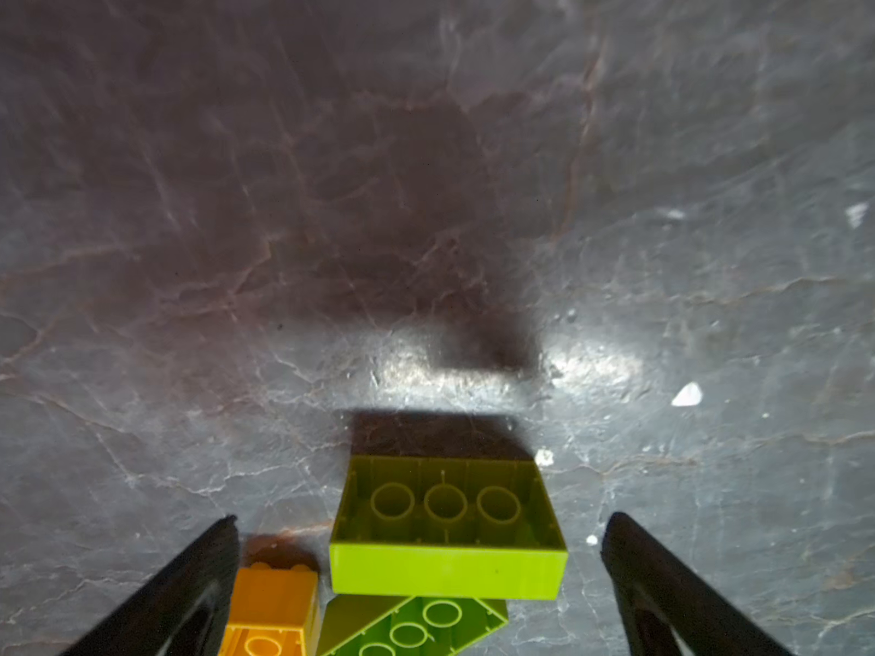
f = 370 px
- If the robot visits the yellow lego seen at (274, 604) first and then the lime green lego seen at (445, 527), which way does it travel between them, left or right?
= right
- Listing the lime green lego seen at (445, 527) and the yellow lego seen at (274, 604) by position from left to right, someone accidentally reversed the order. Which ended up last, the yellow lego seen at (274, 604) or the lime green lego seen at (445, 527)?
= the yellow lego
